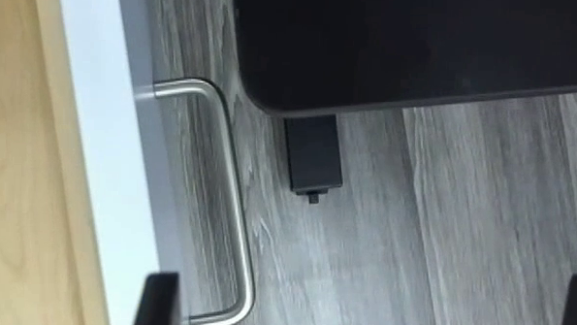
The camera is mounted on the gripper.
Query: Out of the surface at x=476, y=274 and the surface at x=9, y=184, which is closer in?
Result: the surface at x=9, y=184
Query: Out of the grey wood-grain floor at x=511, y=238 and the surface at x=50, y=118, which is closer in?
Result: the surface at x=50, y=118
Query: Out of the surface at x=157, y=249 and the surface at x=229, y=6, which is closer in?
Result: the surface at x=157, y=249
Query: I'd like the distance from the camera to the surface at x=330, y=289.
Result: 104.9 cm
Query: what is distance between the grey wood-grain floor at x=511, y=238 and the surface at x=535, y=146
Result: 14.2 cm
Query: Depth of the surface at x=535, y=146 from the viewer?
Result: 109.8 cm
Query: Based on this photo, what's the distance between the surface at x=476, y=274 and the surface at x=50, y=118?
Result: 86.4 cm
